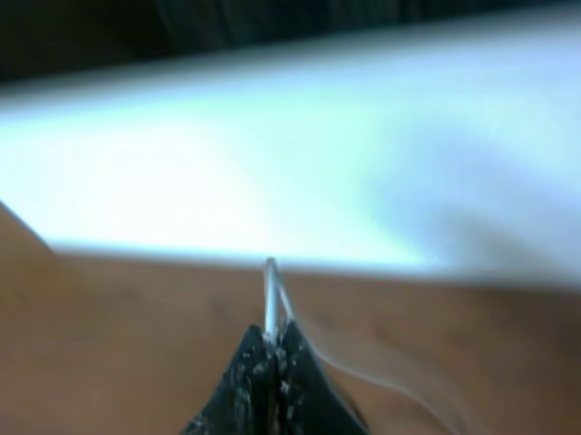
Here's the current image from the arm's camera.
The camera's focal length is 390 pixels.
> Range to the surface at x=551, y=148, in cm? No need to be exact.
43
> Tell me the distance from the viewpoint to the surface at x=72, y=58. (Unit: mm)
585
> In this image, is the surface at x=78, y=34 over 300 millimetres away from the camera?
Yep
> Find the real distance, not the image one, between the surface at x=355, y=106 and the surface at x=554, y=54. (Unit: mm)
184
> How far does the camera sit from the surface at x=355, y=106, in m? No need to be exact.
0.45
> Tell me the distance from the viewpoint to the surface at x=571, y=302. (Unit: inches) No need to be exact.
24
